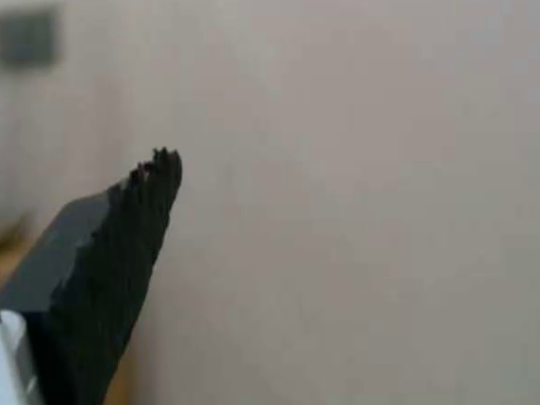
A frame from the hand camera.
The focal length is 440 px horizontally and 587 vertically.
Between the point at (484, 302) and the point at (187, 378), the more distant from the lens is the point at (187, 378).
Straight-line distance, the point at (484, 302) to the point at (365, 61): 33.7 centimetres.
The point at (457, 389) lies at roughly 67.2 centimetres from the camera.
The camera depth at the point at (365, 61) is 69.3 centimetres.
Measured from the camera, the point at (165, 29) is 85.0 centimetres away.
The depth of the point at (370, 215) is 71.0 centimetres.
Along the camera's viewing axis, the point at (339, 1) is 70.3 centimetres out.
